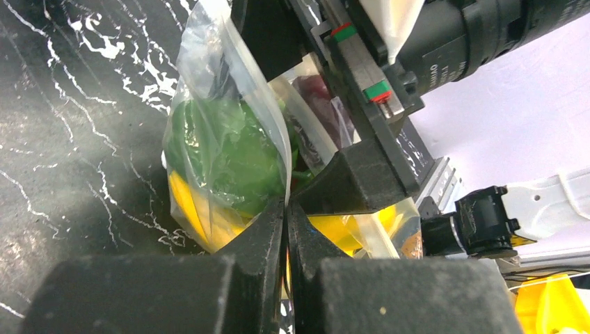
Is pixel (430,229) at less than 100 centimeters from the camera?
yes

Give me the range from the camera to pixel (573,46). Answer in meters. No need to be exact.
0.51

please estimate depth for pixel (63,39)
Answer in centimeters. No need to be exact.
24

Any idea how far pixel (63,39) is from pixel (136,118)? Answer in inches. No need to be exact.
3

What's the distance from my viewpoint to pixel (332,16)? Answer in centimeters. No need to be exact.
11

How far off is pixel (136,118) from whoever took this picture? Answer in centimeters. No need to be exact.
26

